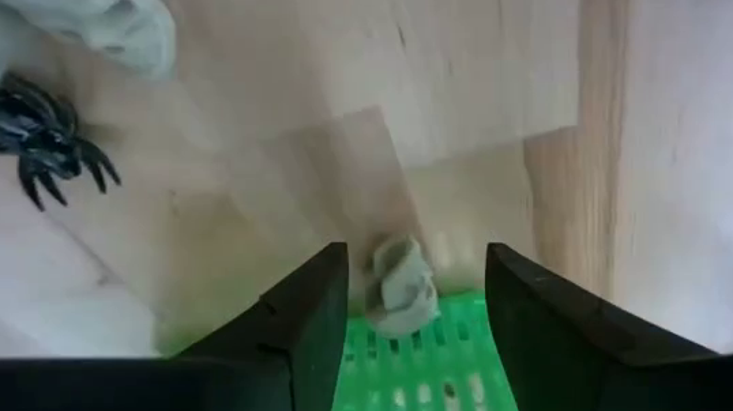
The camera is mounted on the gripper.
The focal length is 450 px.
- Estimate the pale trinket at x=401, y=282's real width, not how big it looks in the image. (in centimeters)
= 2.0
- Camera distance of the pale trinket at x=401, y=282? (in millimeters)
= 129
